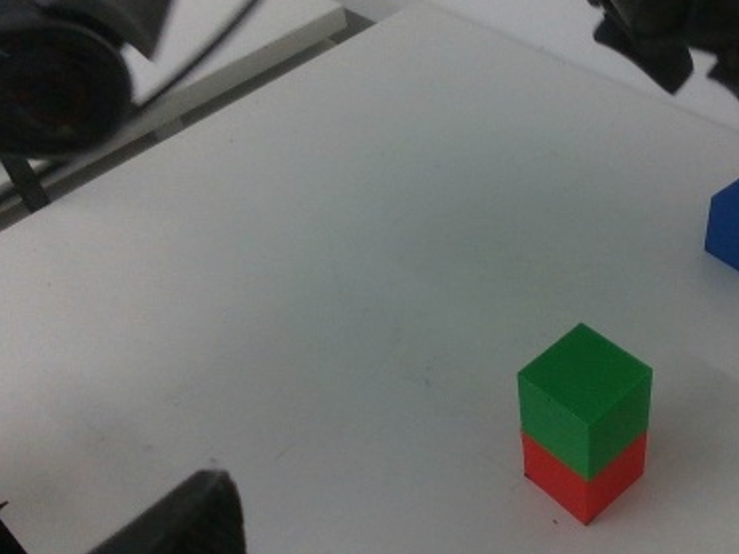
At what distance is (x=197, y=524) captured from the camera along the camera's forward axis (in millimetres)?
102

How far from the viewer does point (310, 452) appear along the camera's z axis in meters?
0.564

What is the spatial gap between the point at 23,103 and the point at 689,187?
51.0 cm

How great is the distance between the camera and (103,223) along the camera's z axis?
0.761 m

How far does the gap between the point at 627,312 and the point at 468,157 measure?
0.715ft

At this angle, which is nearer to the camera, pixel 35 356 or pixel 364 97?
pixel 35 356

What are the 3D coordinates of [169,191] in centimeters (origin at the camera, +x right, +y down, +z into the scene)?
(-16.5, -7.1, 78.0)

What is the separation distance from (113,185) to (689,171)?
1.575 feet

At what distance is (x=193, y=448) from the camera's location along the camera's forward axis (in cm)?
57.8

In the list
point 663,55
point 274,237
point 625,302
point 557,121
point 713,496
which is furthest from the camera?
point 557,121

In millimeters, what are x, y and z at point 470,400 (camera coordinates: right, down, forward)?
(65, 79, 575)

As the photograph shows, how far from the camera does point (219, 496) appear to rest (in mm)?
108

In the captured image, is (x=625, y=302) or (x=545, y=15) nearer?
(x=625, y=302)

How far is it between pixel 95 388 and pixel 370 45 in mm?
463

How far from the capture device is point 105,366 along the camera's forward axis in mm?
643

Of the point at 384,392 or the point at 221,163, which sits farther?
the point at 221,163

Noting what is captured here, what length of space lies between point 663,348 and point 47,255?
47.4cm

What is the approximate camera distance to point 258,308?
0.665 meters

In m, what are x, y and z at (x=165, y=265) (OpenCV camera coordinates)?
(-0.154, -0.008, 0.712)

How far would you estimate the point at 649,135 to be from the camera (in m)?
0.755

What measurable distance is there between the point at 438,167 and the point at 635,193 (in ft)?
0.538

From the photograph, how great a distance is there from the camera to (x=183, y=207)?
0.761m

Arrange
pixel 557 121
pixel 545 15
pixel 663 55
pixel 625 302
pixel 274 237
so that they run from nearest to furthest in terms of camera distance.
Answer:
pixel 663 55 < pixel 625 302 < pixel 274 237 < pixel 557 121 < pixel 545 15
